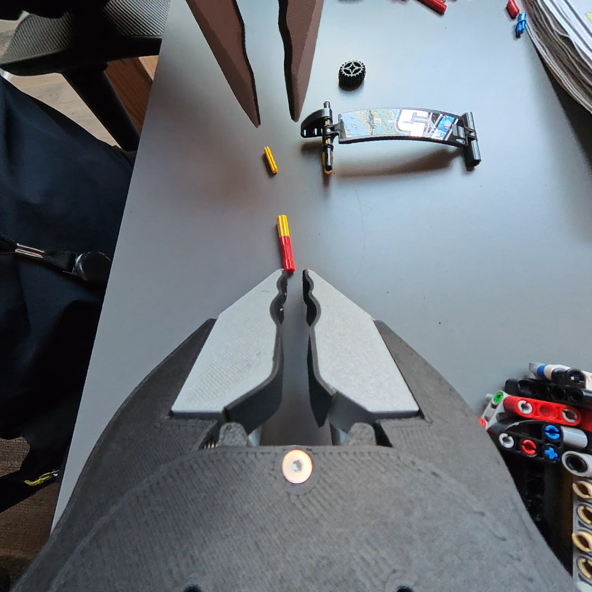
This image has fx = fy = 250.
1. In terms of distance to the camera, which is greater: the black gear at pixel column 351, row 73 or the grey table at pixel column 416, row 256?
the black gear
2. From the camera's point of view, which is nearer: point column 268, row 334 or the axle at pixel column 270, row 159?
point column 268, row 334
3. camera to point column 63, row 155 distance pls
22 cm
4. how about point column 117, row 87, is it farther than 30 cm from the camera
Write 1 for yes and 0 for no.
1
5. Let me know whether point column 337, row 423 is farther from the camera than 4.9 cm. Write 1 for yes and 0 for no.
1
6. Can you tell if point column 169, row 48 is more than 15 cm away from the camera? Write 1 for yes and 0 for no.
1
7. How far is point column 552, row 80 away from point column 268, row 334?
27 cm
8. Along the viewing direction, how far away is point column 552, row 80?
18 cm
